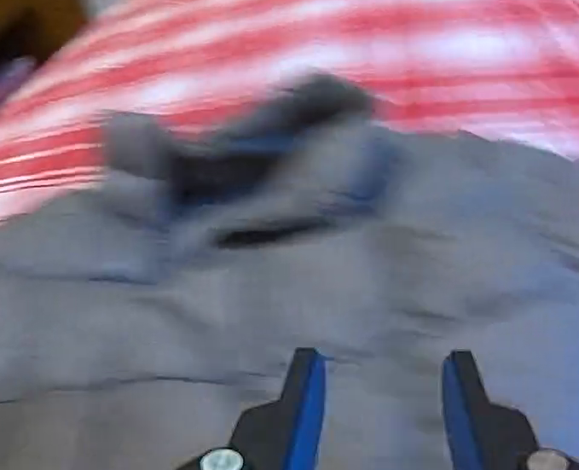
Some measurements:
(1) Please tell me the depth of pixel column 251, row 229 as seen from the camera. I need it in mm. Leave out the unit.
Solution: 280
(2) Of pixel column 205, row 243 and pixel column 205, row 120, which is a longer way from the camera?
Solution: pixel column 205, row 120
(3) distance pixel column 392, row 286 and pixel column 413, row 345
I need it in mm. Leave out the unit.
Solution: 33
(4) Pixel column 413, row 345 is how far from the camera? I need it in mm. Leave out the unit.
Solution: 202
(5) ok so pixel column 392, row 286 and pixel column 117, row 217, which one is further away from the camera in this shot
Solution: pixel column 117, row 217
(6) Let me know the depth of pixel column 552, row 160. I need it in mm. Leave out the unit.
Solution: 253
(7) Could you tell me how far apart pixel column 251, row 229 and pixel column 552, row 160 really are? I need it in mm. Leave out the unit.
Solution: 166
